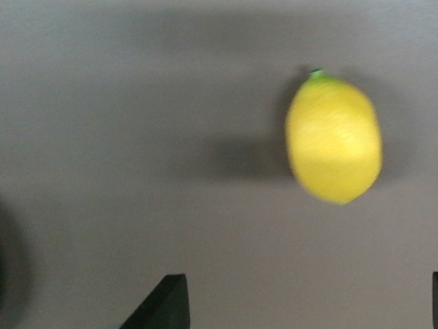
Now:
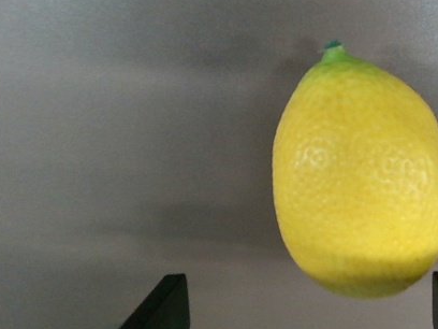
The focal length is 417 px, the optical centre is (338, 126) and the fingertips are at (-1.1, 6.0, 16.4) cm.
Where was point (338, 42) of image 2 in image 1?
[320, 67]
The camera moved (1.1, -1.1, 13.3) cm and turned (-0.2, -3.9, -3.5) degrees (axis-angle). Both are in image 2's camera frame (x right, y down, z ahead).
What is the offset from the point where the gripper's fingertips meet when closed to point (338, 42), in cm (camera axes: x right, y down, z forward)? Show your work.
Match in image 1: (320, 67)
Lens distortion: small
With the camera's turn undone = (320, 67) rotated by (0.2, 3.9, 3.5) degrees = (352, 65)
Disparity in y = 65 − 42 = 23 px
Pixels from centre = 65 − 126 = -61 px
Depth = (focal length × move down − pixels from centre × move ahead) / disparity = (417 × (-1.1) − (-61) × 13.3) / 23 = (-458.7 − (-811.3)) / 23 = 352.6 / 23 = 15.3 cm
Right of the camera = (x − centre x) × depth / focal length = (338 − 338) × 15.3 / 417 = 0.0 cm
Down from the camera = (y − centre y) × depth / focal length = (42 − 126) × 15.3 / 417 = -3.1 cm
Offset = (right, down, depth) − fingertips = (0.0, -3.1, 15.3) − (-1.1, 6.0, 16.4) = (1.1, -9.1, -1.1) cm
If I closed now, would that point be between the fingertips? no
